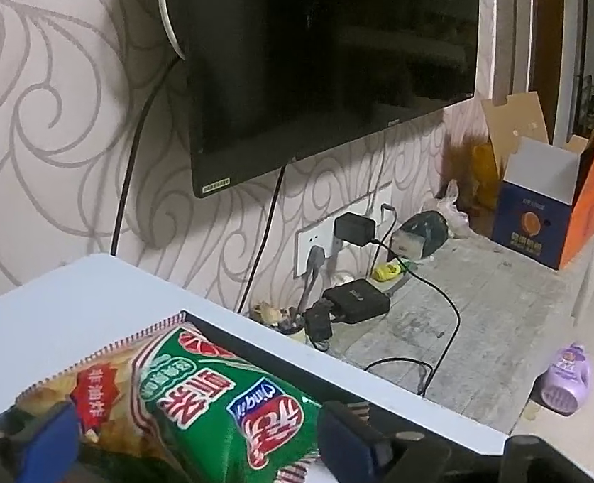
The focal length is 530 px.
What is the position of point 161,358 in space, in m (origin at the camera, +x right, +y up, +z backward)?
(-0.054, -0.047, -0.204)

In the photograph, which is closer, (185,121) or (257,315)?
(185,121)

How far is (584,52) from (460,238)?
3.977 metres

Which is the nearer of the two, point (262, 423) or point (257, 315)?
point (262, 423)

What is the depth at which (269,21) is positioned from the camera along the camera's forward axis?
0.583 meters

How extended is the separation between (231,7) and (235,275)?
400 mm

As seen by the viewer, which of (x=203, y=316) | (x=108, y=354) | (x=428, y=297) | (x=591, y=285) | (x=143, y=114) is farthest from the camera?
(x=591, y=285)

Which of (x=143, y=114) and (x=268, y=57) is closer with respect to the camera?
(x=143, y=114)

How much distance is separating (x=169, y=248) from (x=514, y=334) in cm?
68.1

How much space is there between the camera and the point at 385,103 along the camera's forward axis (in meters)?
0.861

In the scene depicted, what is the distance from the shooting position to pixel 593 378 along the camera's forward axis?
5.140 ft

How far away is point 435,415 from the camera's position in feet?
0.912

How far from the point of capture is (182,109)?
61.6cm

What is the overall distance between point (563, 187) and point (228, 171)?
2.961ft

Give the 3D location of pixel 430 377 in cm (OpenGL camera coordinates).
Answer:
(22.8, -21.9, -84.3)

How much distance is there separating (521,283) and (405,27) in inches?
24.26

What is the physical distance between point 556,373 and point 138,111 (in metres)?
1.409

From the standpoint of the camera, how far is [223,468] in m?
0.169

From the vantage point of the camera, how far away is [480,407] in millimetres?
784

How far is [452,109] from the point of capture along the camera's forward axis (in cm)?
136.3

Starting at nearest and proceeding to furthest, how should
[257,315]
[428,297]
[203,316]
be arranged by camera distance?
[203,316]
[257,315]
[428,297]

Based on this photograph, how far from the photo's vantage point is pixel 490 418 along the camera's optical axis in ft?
2.505

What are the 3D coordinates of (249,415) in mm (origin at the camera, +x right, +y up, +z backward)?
(-17, -65, -190)
